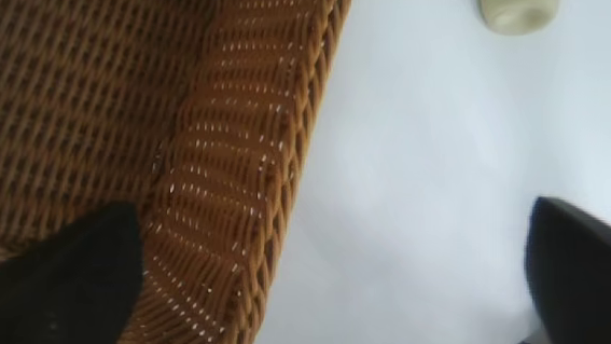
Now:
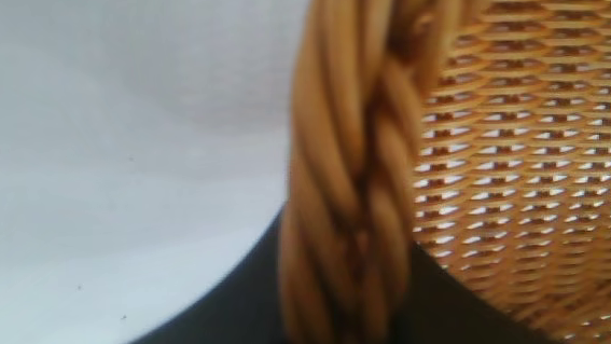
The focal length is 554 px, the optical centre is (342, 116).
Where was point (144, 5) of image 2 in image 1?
out of view
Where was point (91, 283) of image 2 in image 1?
out of view
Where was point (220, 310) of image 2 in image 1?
on the gripper
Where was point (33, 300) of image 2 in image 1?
out of view
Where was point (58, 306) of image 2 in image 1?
out of view
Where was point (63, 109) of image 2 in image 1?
out of view
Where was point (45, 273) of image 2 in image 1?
out of view
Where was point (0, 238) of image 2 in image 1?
out of view
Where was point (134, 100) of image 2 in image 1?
out of view
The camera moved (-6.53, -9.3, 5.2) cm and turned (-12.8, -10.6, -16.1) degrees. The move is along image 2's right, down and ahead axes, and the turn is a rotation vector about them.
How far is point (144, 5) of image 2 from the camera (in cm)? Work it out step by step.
Same point in image 1: out of view, so can't triangulate
Depth ≈ 19.2 cm
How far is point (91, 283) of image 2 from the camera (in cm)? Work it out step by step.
Same point in image 1: out of view, so can't triangulate
Depth ≈ 21.8 cm
